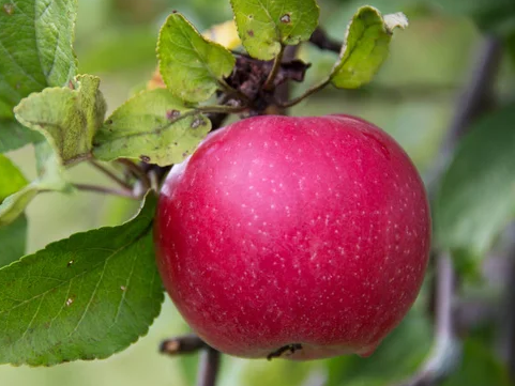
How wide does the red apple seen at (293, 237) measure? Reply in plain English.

A gripper closing on the red apple seen at (293, 237) needs an opening of about 7.2 cm.

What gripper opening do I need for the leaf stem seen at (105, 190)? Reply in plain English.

A grasp on the leaf stem seen at (105, 190) requires a jaw opening of about 0.2 cm.

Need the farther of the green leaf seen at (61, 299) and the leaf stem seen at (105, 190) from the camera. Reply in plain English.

Of the green leaf seen at (61, 299) and the leaf stem seen at (105, 190), the camera is farther from the leaf stem.

